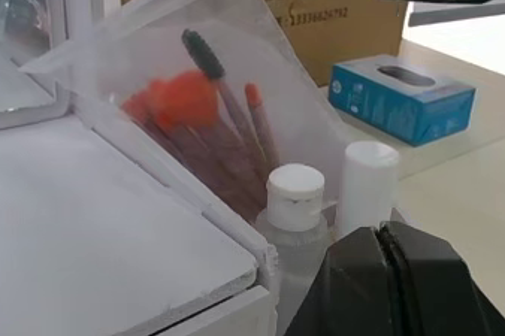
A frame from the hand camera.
Q1. What's the end-to-end length of the blue box at column 422, row 108? A rough figure will do.
A1. 144 millimeters.

